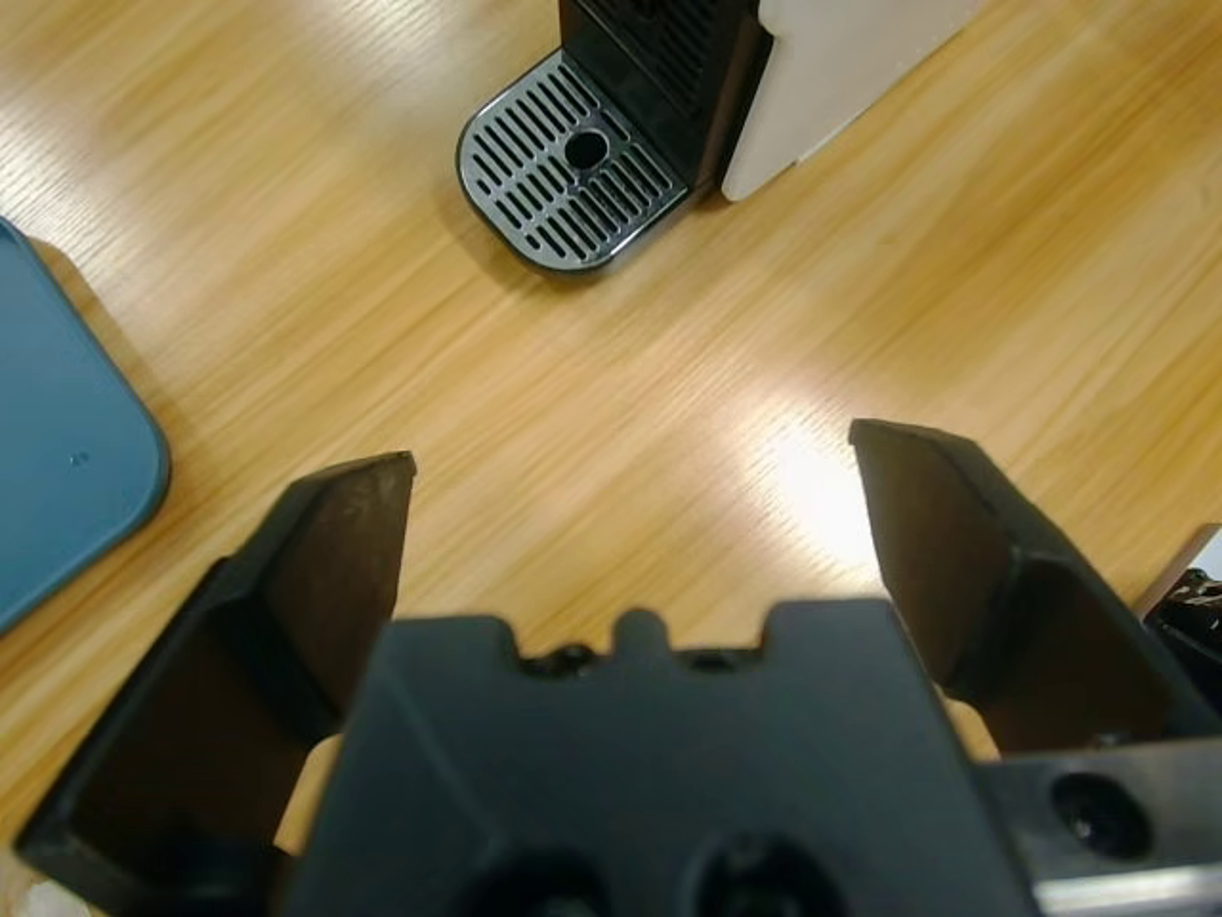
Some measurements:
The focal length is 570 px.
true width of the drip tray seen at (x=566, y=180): 8.4 centimeters
